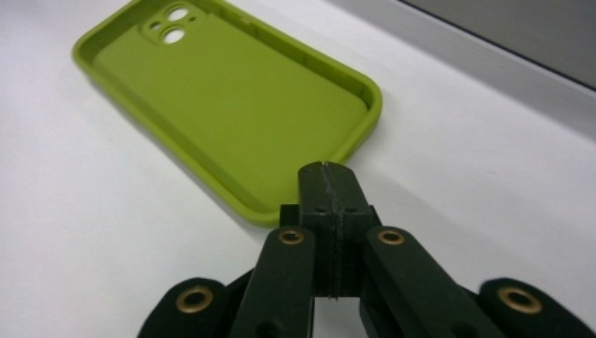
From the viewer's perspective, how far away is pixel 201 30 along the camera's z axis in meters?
0.171

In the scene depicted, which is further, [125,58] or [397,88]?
[125,58]

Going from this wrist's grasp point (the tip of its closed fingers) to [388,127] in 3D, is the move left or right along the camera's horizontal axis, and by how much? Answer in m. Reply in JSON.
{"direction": "right", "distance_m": 0.030}

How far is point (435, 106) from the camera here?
0.132 m

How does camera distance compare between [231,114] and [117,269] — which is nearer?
[117,269]

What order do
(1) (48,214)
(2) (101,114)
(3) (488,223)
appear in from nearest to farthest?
(3) (488,223) < (1) (48,214) < (2) (101,114)

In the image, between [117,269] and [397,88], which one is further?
[397,88]

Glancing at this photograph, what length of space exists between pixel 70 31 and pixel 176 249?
0.534 feet

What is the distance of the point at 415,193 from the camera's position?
0.117 meters

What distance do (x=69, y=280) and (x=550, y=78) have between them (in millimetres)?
216

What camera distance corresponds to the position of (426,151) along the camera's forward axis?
0.407 ft

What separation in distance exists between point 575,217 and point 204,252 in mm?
134

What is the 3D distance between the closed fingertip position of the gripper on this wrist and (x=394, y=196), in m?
0.029

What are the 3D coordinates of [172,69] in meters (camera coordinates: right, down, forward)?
(-0.066, -0.052, 0.161)

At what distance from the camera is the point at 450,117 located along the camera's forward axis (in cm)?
12.9

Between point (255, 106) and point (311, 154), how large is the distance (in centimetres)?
3.8

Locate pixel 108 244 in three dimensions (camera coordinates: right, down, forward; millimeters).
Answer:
(-77, 31, 124)

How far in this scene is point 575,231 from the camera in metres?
0.104

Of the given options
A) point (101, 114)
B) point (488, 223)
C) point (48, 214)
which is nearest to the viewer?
point (488, 223)

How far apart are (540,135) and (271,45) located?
0.127 meters

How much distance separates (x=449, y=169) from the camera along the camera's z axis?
0.119 meters

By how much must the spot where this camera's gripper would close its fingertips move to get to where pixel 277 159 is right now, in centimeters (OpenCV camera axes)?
(-1.7, -1.0, 1.5)

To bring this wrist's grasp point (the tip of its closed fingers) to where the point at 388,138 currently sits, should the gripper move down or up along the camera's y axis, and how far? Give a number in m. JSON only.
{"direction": "up", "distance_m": 0.019}

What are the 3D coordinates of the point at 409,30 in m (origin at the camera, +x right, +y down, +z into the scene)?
(0.056, -0.069, 0.153)

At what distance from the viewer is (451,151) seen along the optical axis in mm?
123

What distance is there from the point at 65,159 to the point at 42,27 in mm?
109

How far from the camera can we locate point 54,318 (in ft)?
0.373
